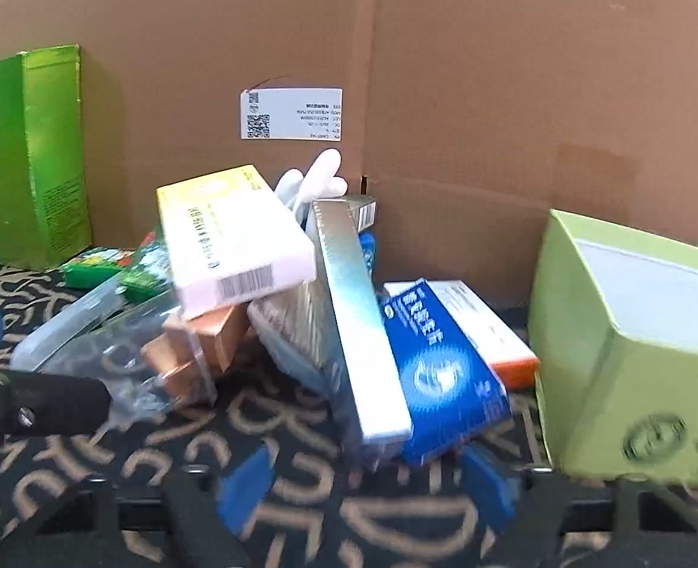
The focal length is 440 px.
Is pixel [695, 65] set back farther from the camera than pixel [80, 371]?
yep
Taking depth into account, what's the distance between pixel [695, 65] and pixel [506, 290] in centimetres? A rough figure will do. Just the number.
25
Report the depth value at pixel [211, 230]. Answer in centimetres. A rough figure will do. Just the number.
22
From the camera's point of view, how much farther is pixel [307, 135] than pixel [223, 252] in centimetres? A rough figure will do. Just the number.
12
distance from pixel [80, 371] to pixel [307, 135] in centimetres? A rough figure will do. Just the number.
23
